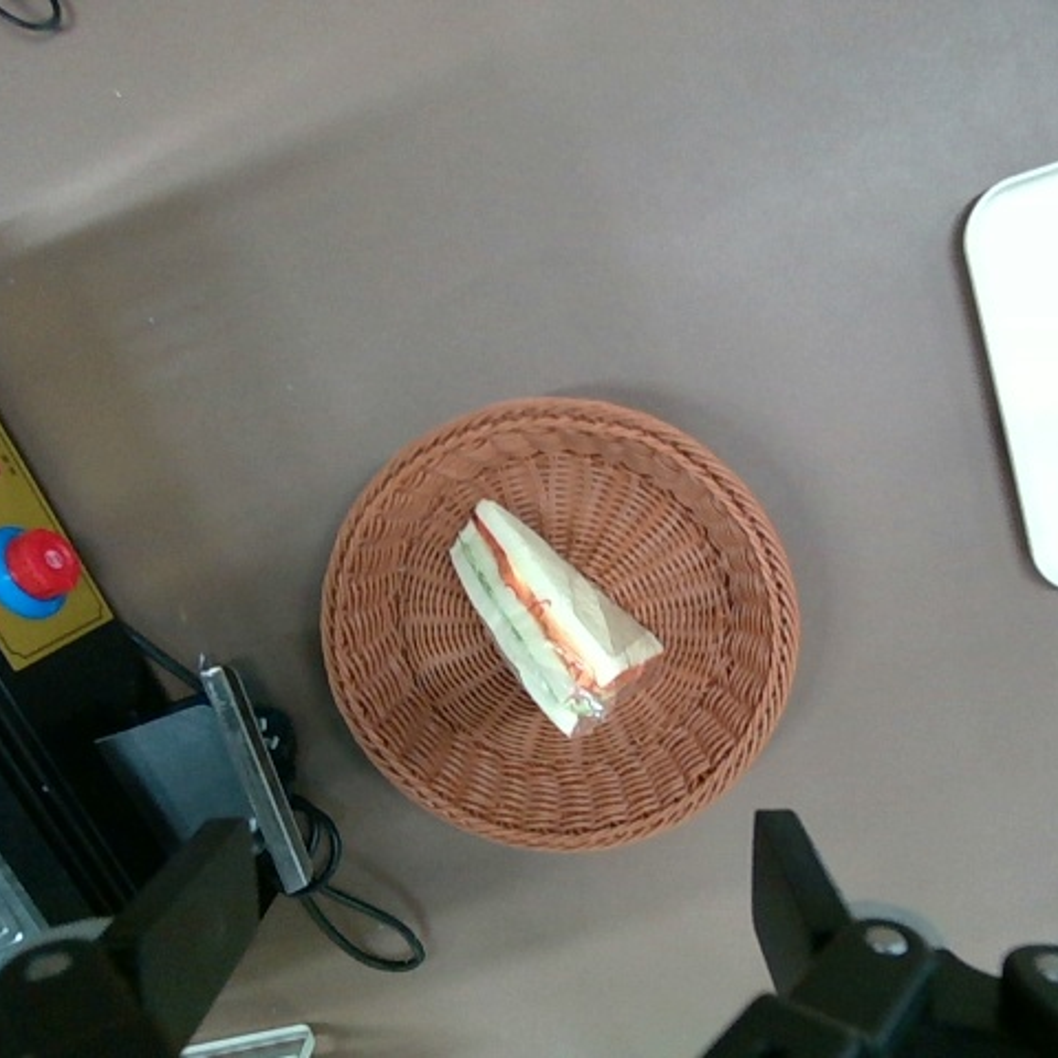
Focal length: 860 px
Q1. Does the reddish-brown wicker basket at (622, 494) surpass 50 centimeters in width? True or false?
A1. False

